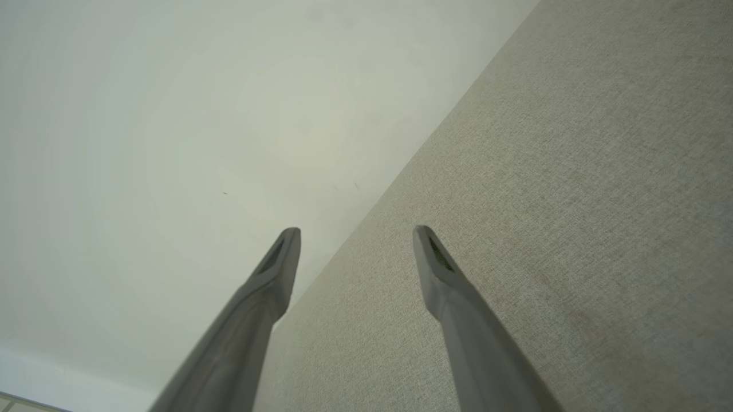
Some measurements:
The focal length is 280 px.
> Farther one, the spot at x=217, y=105 or the spot at x=469, y=221?
The spot at x=217, y=105.
> Can you tell how far the spot at x=385, y=24 is from the camera? A rough figure will do.
About 52 centimetres.
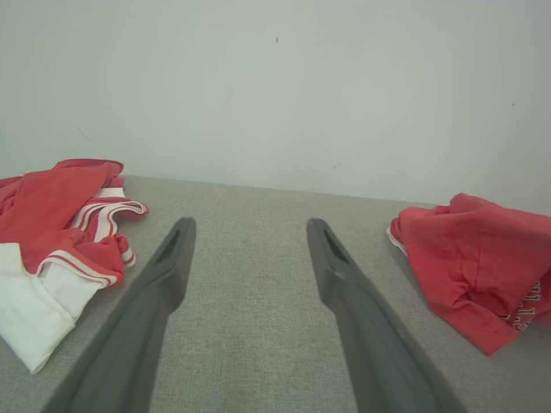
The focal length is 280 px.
> Farther one, the spot at x=260, y=297 or the spot at x=373, y=201?
The spot at x=373, y=201.
> Can you tell how far the spot at x=215, y=342 is from the camera? A rough figure will do.
About 21 centimetres.
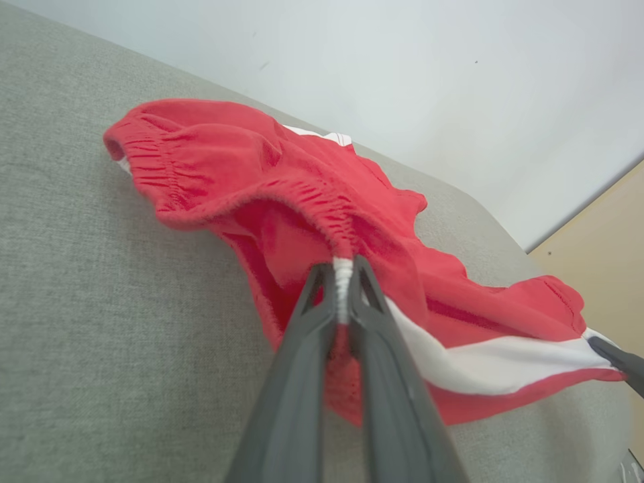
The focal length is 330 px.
> Farther one, the spot at x=45, y=415 or the spot at x=184, y=343?
The spot at x=184, y=343.
> Can you tell how far the spot at x=1, y=420 is from the camera? A rough figure will do.
About 10 centimetres.
